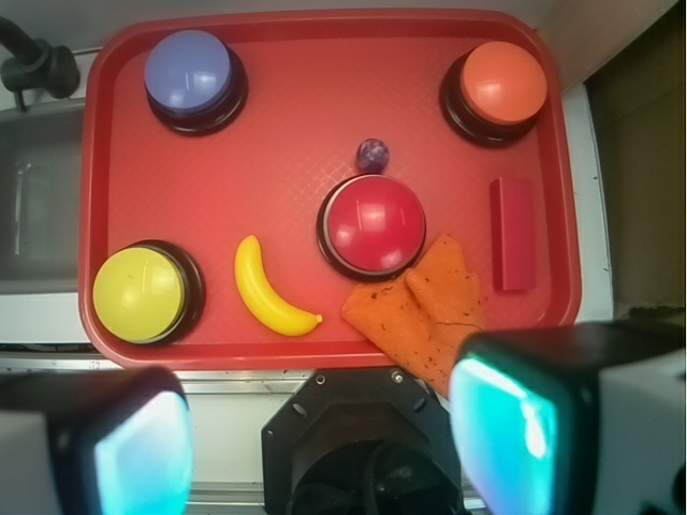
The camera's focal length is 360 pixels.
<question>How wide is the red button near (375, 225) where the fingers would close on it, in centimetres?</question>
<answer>8.1 cm, roughly.</answer>
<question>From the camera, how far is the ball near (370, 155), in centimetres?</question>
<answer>I'd say 27.1 cm.</answer>
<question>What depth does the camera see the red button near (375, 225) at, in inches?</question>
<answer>It's about 10.3 in away.</answer>
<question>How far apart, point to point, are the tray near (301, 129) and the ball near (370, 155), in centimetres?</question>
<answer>roughly 6.9 cm</answer>
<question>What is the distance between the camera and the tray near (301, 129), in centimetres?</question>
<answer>29.8 cm, roughly.</answer>
